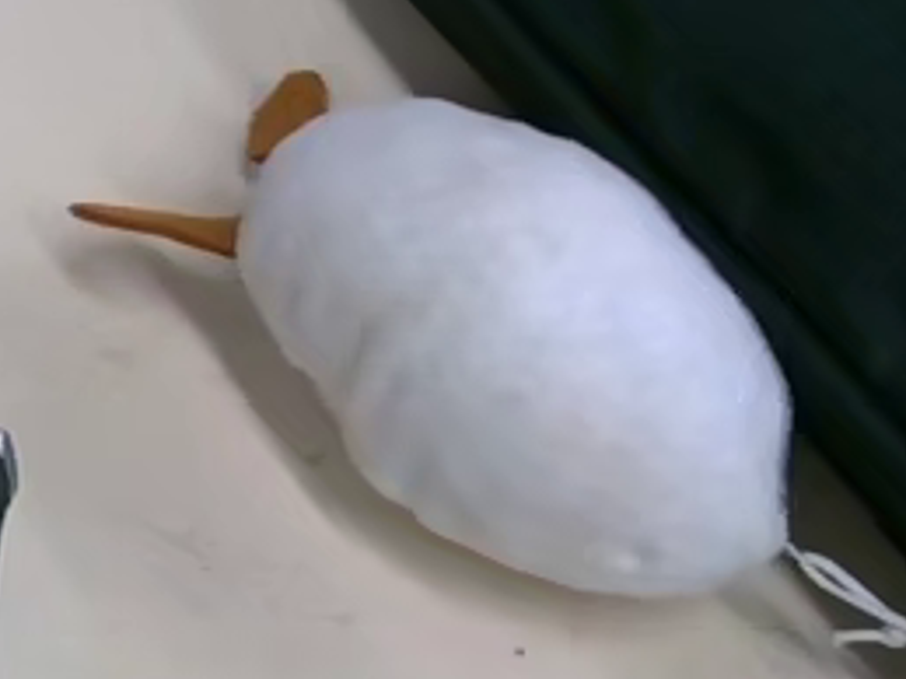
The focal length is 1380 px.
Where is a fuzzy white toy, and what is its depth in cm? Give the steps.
Pixel: (515, 341)
Endpoints: (453, 537), (705, 260)
Apparent span = √((705 - 453)² + (537 - 260)²) = 374 px
True span ≈ 5.5 cm
Depth = focal length · true span / apparent span = 1380 · 5.5 / 374 = 20.3 cm
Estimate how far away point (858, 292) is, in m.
0.20
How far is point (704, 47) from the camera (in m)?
0.23
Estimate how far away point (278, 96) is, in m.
0.26
